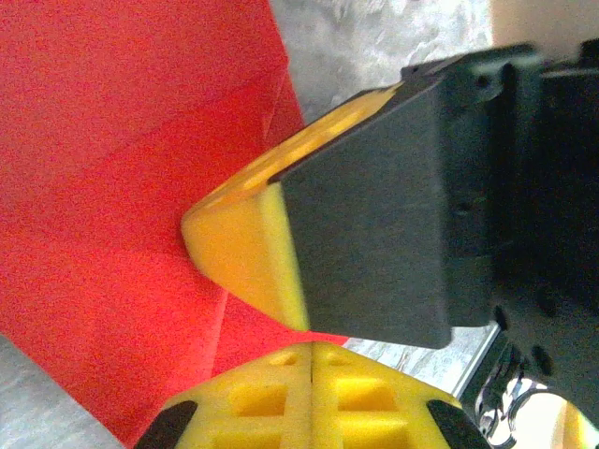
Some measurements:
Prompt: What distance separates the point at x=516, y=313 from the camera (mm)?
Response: The depth is 85 mm.

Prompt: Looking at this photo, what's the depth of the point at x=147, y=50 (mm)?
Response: The depth is 89 mm.

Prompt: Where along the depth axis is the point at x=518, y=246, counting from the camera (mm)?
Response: Its depth is about 82 mm.

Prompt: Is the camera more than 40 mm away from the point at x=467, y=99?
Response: yes

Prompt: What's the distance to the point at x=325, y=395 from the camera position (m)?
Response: It's roughly 0.065 m from the lens.

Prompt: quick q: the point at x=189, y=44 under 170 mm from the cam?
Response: yes

